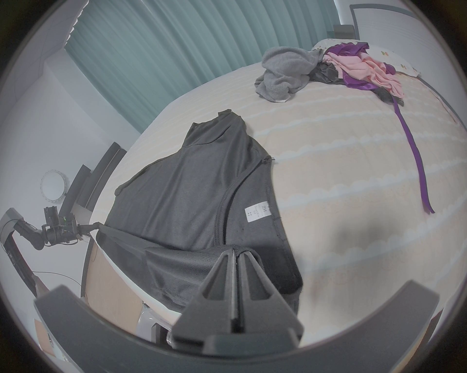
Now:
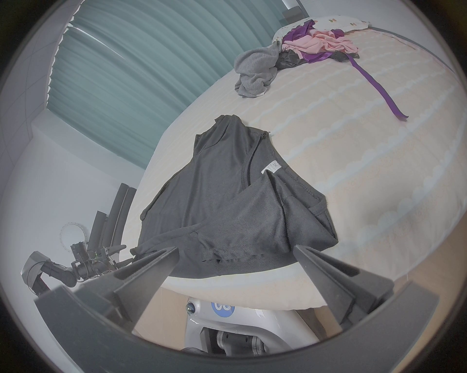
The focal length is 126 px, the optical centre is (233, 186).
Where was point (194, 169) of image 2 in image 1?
[177, 164]
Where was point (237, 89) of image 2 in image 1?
[257, 84]
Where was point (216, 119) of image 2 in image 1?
[220, 113]
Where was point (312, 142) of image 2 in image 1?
[320, 197]
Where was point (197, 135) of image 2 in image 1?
[194, 124]
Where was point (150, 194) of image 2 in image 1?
[131, 170]
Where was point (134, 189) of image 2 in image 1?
[124, 152]
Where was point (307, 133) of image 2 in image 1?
[319, 181]
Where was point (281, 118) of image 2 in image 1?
[294, 143]
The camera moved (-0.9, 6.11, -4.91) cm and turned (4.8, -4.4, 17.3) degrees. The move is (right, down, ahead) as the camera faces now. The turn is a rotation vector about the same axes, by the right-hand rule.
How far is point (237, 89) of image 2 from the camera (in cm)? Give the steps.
Match in image 1: (257, 84)
Lens distortion: too large to triangulate
Estimated depth: about 45.0 cm
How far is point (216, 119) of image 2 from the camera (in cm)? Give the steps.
Match in image 1: (220, 113)
Lens distortion: too large to triangulate
Estimated depth: about 37.7 cm
